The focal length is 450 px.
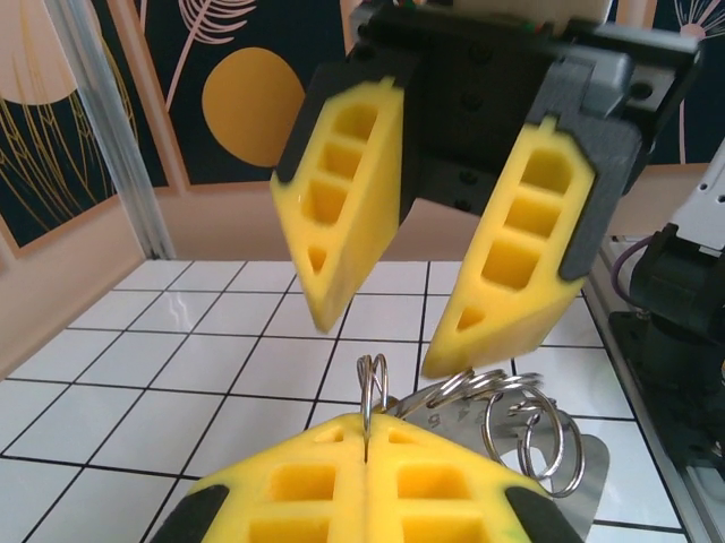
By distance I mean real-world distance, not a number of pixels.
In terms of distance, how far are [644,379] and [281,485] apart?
0.456 metres

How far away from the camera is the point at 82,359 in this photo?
22.08 inches

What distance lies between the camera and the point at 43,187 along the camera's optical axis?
0.640 m

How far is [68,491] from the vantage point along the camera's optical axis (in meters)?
0.395

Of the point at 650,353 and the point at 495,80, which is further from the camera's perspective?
the point at 650,353

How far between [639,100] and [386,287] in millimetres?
518

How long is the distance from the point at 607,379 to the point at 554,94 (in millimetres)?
416

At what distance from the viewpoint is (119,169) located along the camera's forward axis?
2.515ft

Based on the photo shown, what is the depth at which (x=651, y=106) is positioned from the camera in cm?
12.0

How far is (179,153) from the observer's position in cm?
76.2

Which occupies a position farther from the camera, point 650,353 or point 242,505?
point 650,353

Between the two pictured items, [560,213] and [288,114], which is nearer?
[560,213]

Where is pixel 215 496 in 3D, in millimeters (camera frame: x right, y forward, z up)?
(-20, 63, -31)

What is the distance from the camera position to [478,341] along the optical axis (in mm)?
100

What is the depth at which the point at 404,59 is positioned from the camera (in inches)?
4.76

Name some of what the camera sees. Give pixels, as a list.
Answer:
- keyring (372,376)

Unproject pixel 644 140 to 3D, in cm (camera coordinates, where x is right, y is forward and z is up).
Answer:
(8.2, 12.9, 3.9)

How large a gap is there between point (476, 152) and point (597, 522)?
12.42 inches
